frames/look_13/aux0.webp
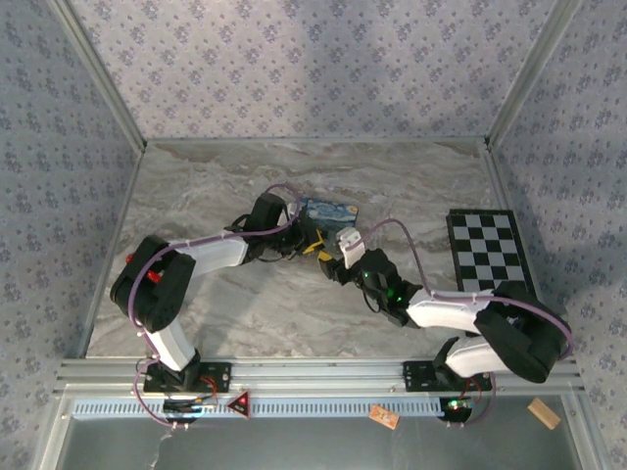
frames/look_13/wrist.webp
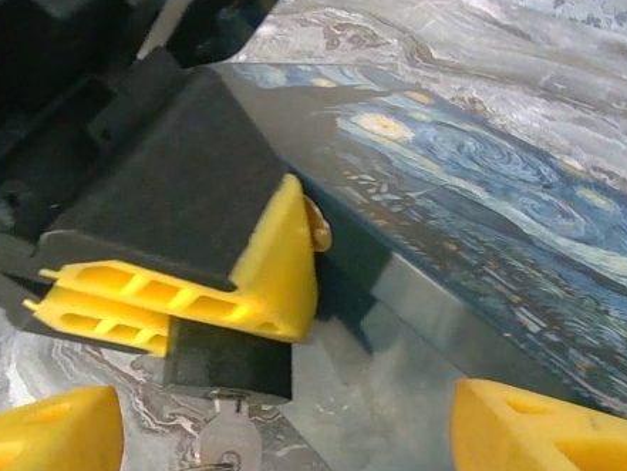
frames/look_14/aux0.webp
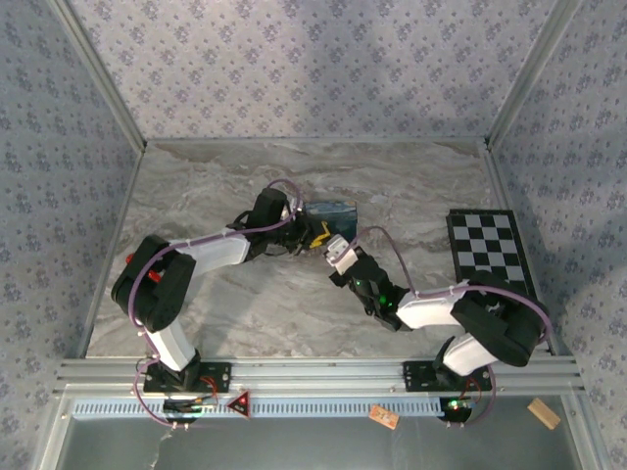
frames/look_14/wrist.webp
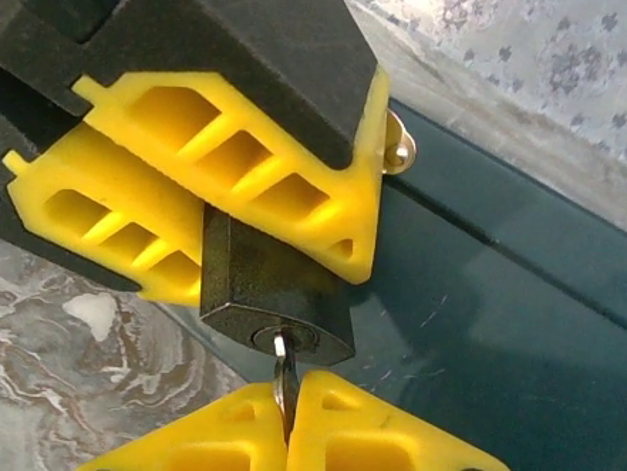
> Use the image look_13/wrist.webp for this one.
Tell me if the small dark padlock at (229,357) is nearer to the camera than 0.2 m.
yes
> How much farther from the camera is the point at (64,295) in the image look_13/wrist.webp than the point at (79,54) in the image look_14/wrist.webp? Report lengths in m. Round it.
0.05 m
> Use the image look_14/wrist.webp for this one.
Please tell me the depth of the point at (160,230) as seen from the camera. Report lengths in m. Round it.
about 0.10 m
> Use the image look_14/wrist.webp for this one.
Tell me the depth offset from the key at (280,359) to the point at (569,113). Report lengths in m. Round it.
about 0.42 m
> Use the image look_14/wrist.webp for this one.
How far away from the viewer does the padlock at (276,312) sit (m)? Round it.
about 0.09 m
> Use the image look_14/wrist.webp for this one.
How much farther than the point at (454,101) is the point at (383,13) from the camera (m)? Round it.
about 0.10 m
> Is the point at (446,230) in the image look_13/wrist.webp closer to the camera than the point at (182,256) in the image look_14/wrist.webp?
no
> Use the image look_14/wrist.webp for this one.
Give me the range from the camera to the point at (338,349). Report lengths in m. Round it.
about 0.10 m
